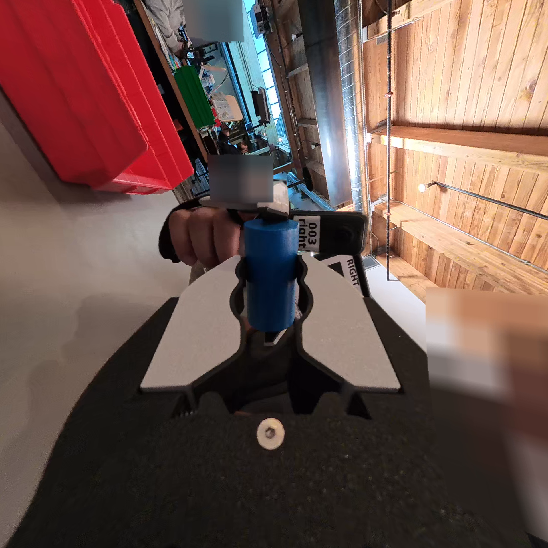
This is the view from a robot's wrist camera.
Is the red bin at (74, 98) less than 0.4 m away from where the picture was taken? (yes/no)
yes

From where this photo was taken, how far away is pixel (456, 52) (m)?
In camera coordinates, pixel (456, 52) has a depth of 2.42 m.

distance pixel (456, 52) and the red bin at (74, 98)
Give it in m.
The Euclidean distance from pixel (456, 52) to the red bin at (74, 98) measures 3.74 m.

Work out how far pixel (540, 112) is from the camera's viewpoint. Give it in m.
The image puts pixel (540, 112) at a depth of 1.98 m.

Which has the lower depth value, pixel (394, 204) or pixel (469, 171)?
Between pixel (469, 171) and pixel (394, 204), the nearer to the camera turns out to be pixel (469, 171).

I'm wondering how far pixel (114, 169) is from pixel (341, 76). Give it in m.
The distance of pixel (341, 76) from pixel (114, 169) is about 4.00 m.

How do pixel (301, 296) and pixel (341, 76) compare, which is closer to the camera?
Of the two, pixel (301, 296) and pixel (341, 76), the one nearest the camera is pixel (301, 296).

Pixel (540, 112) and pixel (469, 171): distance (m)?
Pixel (540, 112) and pixel (469, 171) sit about 0.79 m from each other.

